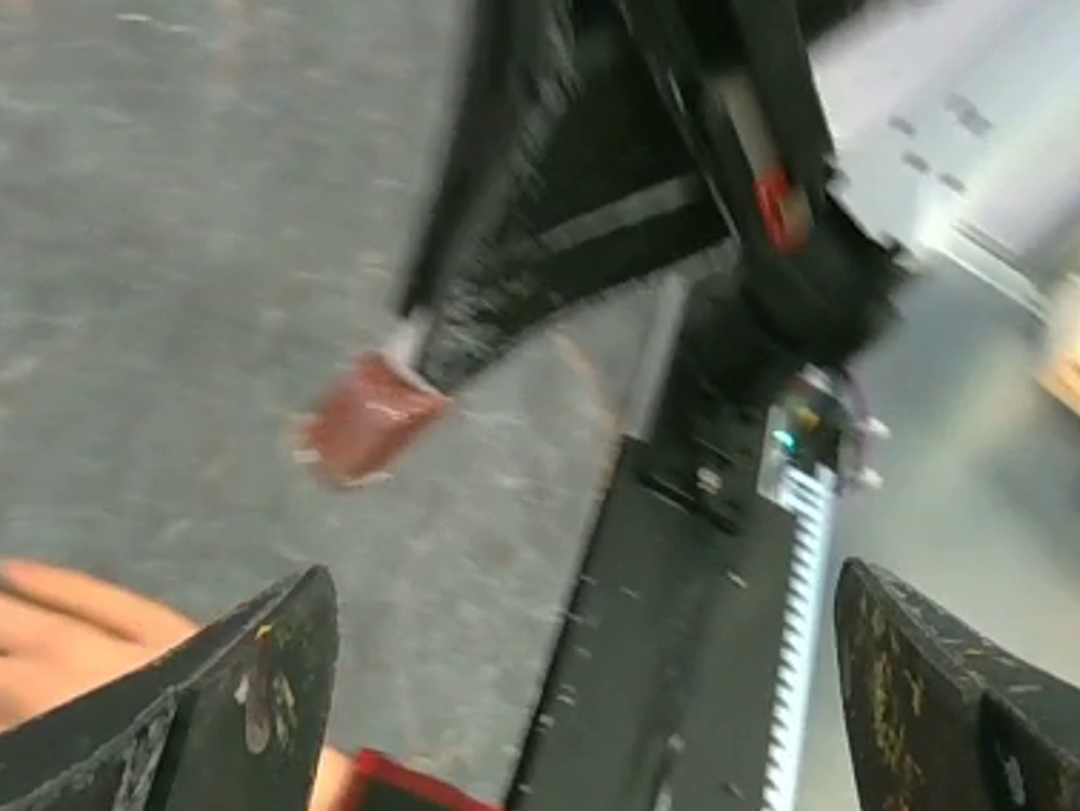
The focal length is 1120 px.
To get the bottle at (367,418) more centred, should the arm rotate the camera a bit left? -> yes
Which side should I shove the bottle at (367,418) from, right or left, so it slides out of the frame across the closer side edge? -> right
